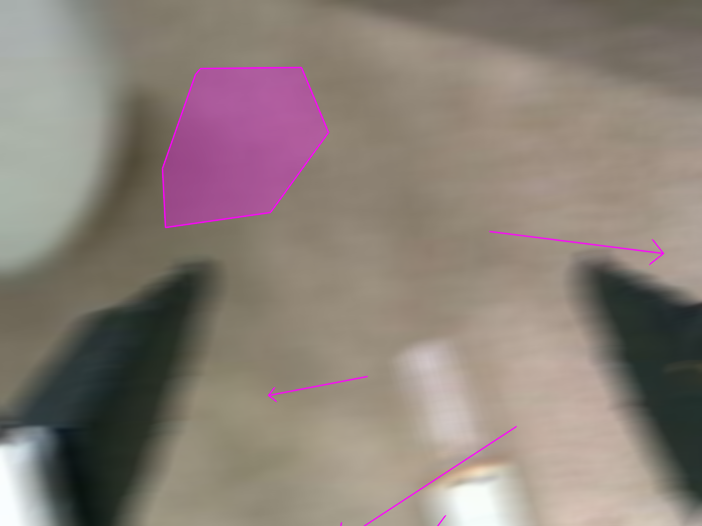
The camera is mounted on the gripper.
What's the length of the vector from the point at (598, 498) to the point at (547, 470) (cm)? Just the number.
4.3
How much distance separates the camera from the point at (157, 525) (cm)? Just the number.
38.8
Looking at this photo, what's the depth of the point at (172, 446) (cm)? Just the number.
40.2
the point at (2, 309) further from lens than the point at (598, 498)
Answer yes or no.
yes
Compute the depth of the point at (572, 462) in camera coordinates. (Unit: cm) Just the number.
38.2
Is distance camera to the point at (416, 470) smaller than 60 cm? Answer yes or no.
yes
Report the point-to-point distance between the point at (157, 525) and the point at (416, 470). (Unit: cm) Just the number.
22.5
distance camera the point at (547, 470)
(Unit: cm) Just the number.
38.1
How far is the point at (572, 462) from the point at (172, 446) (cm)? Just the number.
34.8
